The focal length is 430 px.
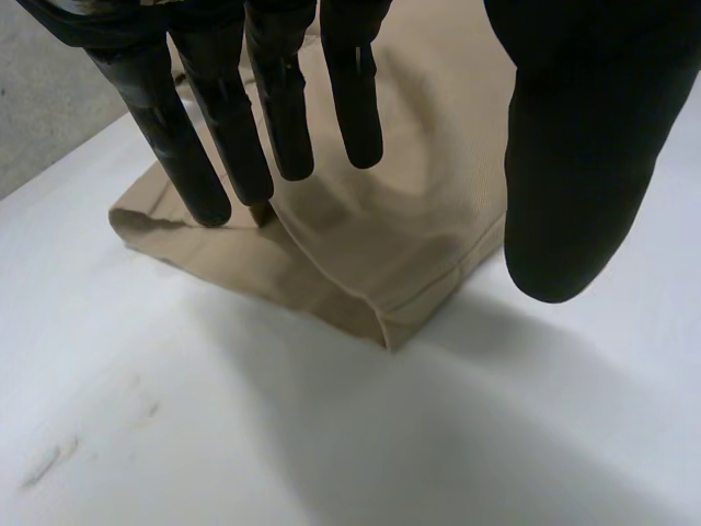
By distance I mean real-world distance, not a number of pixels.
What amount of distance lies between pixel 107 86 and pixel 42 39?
0.286 ft

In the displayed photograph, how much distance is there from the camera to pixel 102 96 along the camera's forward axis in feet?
2.05

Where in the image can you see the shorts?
[360,252]

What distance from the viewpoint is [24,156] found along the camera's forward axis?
59.3cm

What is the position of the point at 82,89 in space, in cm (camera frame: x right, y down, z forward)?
(-38.4, -25.3, 60.8)

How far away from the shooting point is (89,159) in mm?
588

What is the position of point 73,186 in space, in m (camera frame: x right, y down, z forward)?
(-0.357, -0.103, 0.548)

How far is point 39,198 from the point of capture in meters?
0.56

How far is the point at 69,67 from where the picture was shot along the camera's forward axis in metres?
0.59

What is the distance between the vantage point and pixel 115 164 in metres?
0.56

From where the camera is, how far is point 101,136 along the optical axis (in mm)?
625

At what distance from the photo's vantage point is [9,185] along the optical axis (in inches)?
23.27
